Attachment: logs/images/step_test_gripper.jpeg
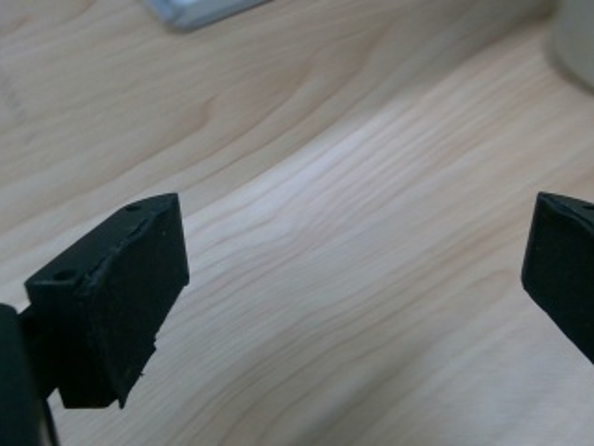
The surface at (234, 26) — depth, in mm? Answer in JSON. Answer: {"result_mm": 204}
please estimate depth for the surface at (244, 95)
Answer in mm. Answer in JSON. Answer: {"result_mm": 180}
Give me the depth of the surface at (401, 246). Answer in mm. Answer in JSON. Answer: {"result_mm": 146}
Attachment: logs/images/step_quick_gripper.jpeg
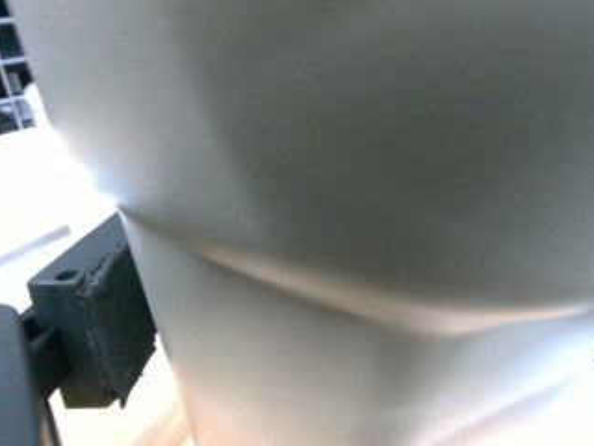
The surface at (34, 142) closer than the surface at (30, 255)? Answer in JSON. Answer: {"result": false}
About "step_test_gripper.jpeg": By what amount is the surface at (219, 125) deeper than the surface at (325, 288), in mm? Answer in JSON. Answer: {"result_mm": 33}
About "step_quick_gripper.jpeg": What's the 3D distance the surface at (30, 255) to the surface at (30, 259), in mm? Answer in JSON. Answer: {"result_mm": 4}
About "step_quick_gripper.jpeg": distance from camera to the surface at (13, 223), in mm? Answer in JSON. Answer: {"result_mm": 298}
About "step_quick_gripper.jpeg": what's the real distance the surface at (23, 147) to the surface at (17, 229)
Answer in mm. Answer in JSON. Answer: {"result_mm": 134}
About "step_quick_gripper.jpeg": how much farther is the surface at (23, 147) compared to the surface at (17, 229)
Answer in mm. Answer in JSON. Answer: {"result_mm": 96}
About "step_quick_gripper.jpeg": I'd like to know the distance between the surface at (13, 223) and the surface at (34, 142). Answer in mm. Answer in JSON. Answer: {"result_mm": 135}
